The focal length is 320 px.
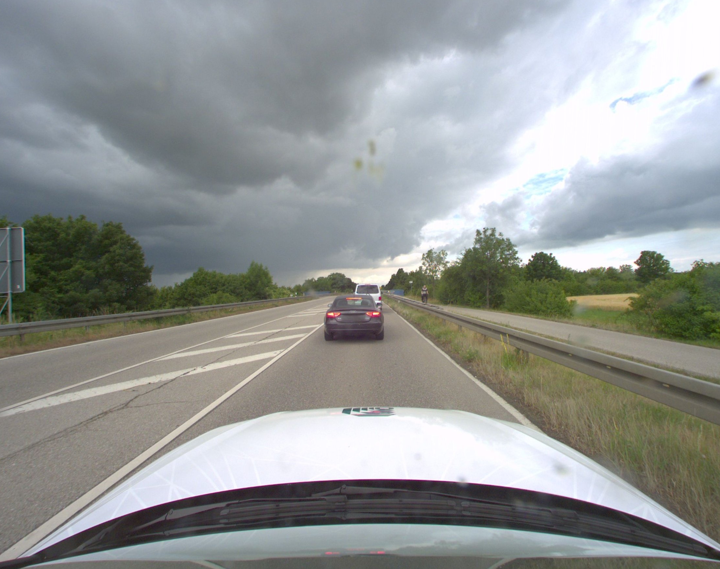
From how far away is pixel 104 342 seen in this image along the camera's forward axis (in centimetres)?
1016

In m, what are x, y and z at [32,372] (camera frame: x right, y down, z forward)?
(-6.45, 1.72, 6.30)

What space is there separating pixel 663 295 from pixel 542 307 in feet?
24.7

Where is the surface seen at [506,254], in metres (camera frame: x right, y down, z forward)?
(10.88, -2.17, 23.19)

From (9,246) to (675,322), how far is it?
20.6 meters

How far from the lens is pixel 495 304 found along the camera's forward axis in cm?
2443

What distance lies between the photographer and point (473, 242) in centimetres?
2572

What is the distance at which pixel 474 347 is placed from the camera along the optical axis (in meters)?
6.72

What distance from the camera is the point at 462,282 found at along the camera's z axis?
1096 inches

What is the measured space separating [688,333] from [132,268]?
3255cm

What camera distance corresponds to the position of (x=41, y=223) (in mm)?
24343

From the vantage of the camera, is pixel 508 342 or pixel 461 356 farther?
pixel 461 356

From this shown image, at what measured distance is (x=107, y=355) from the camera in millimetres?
7889

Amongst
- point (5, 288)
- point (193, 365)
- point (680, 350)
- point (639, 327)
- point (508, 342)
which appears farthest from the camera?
point (639, 327)

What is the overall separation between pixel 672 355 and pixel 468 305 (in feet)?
65.0

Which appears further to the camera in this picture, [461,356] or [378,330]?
[378,330]

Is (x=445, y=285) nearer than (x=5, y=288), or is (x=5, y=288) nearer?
(x=5, y=288)

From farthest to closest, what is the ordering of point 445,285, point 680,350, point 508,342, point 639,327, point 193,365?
point 445,285 → point 639,327 → point 680,350 → point 193,365 → point 508,342

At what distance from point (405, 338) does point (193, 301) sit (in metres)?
30.4

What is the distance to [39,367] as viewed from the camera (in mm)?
6797

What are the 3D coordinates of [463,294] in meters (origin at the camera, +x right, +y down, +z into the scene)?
(9.04, 0.86, 27.48)

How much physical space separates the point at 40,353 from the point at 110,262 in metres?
19.3

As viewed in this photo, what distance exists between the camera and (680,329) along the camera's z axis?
9215mm
